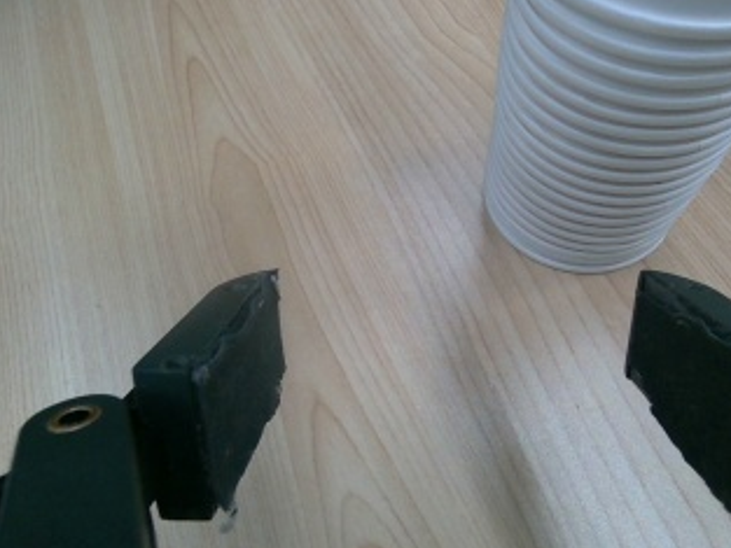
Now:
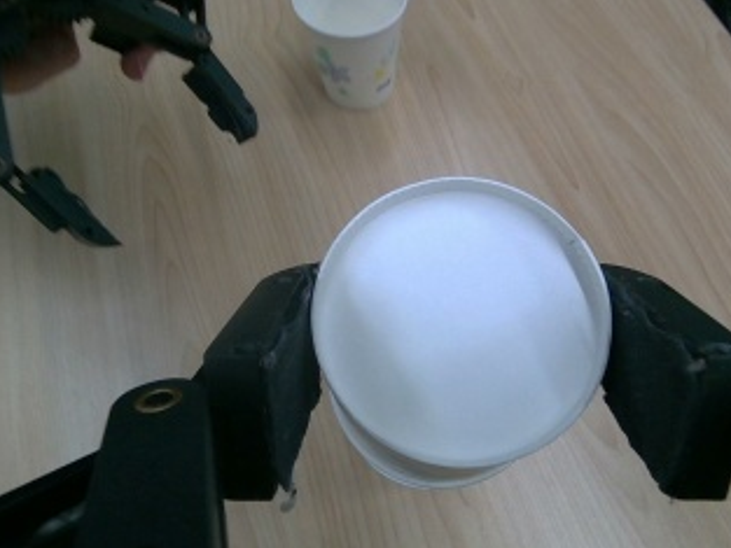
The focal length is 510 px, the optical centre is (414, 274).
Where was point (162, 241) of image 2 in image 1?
[180, 38]
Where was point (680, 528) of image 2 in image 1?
out of view
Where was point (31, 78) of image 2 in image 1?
out of view
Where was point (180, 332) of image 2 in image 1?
[210, 128]
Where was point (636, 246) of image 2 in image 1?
out of view
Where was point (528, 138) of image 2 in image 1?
out of view
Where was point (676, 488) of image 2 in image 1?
on the gripper
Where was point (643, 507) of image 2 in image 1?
out of view
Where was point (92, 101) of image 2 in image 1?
out of view
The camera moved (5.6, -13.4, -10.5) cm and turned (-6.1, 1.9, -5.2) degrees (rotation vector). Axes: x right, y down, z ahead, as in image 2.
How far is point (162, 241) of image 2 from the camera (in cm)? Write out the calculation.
Same point in image 1: (180, 38)
Lens distortion: small
Without the rotation = (180, 38) rotated by (6.1, -1.9, 5.2) degrees = (171, -59)
Disparity in y = -59 - 241 = -300 px
Pixels from centre = -59 - 274 = -333 px
Depth = (focal length * move down - pixels from centre * move ahead) / disparity = (510 * (-13.4) - (-333) * (-10.5)) / (-300) = (-6834 - 3496.5) / (-300) = -10330.5 / (-300) = 34.4 cm
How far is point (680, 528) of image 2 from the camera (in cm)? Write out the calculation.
Same point in image 1: out of view, so can't triangulate
Depth: about 28.4 cm
